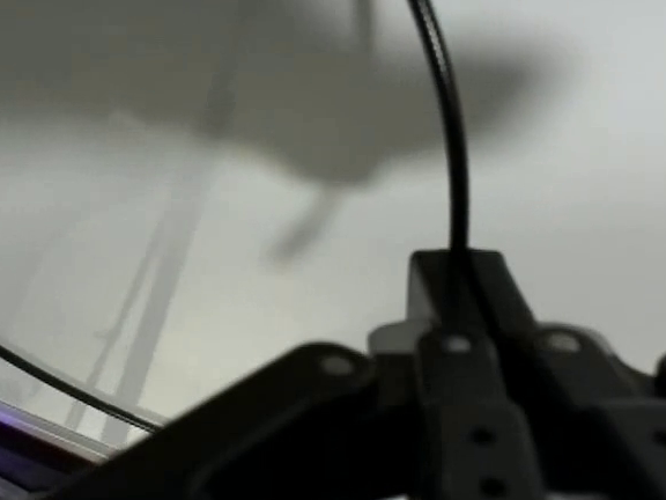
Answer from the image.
**Tell me how far into the scene the spot at <430, 304> sits, measured from the camera. Measure in centimeters.**
14.6 centimetres.

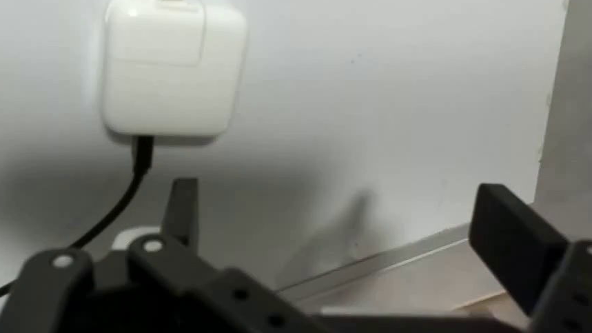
**Tell me how far into the scene the spot at <299, 167> sits, measured from the camera. Measure in centimeters.**
23.4 centimetres.

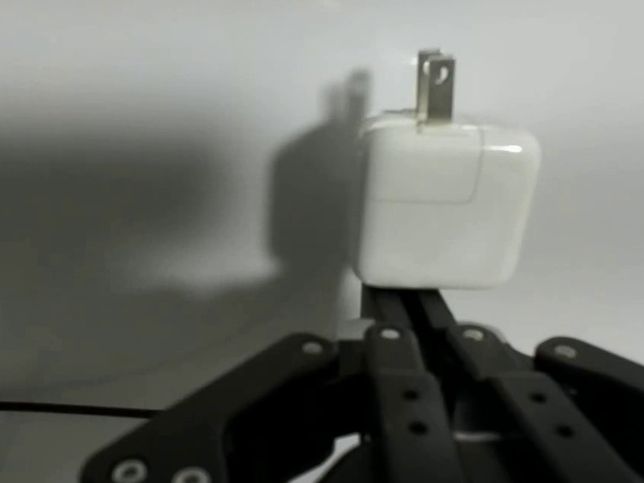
**Tell me how far into the scene the spot at <338, 285> sits, measured from the camera. Measure in centimeters.**
21.6 centimetres.

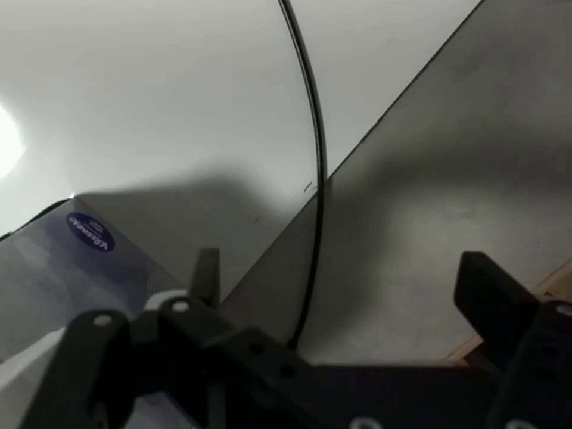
**Tell me how far into the scene the spot at <527, 352> sits, measured from the camera. Measure in centimeters.**
9.4 centimetres.

